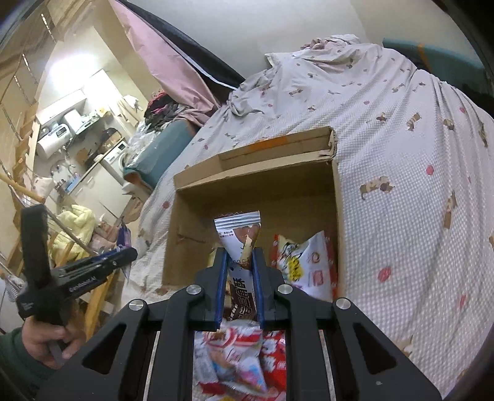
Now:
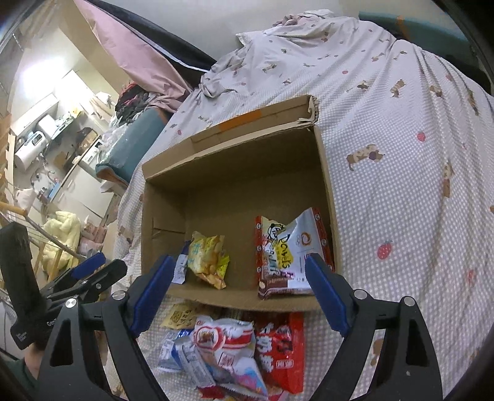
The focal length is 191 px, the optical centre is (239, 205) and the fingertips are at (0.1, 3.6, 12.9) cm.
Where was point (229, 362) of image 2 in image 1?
[236, 358]
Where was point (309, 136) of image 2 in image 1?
[327, 169]
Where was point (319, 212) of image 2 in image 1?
[329, 235]
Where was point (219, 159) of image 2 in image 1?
[246, 180]
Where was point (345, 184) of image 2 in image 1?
[356, 212]
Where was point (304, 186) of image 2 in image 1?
[319, 210]
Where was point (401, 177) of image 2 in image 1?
[407, 208]
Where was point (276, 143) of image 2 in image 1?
[298, 172]
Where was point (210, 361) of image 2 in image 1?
[216, 359]
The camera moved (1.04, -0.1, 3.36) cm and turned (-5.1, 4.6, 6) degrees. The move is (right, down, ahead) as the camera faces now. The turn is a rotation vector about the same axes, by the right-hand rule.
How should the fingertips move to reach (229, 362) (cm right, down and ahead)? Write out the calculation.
Match in image 1: (236, 358)
Lens distortion: large, but it has little effect on this depth
With the camera's turn undone = (236, 358) rotated by (5.1, -4.6, -6) degrees = (236, 332)
Shift in y = 332 - 362 = -30 px
Pixels from centre = 332 - 205 = 127 px
Depth = (focal length × move down - pixels from centre × move ahead) / shift = (191 × (-0.1) - 127 × 3.36) / (-30) = (-19.1 - 426.72) / (-30) = -445.82 / (-30) = 14.9 cm
Right of the camera ≈ -1.0 cm
Down from the camera ≈ 16.6 cm
Offset = (right, down, depth) - fingertips = (-1.0, 16.6, 14.9) - (0.1, 3.6, 12.9) = (-1.1, 13.0, 2.0) cm
Would closing now pinch that exact spot? no
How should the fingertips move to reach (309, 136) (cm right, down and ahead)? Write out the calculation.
Match in image 1: (327, 169)
Lens distortion: small
With the camera's turn undone = (327, 169) rotated by (5.1, -4.6, -6) degrees = (306, 144)
Shift in y = 144 - 136 = 8 px, too small to triangulate
Depth ≈ 19.0 cm
Right of the camera ≈ 7.7 cm
Down from the camera ≈ -7.5 cm
Offset = (right, down, depth) - fingertips = (7.7, -7.5, 19.0) - (0.1, 3.6, 12.9) = (7.6, -11.1, 6.1) cm
Would closing now pinch that exact spot? no
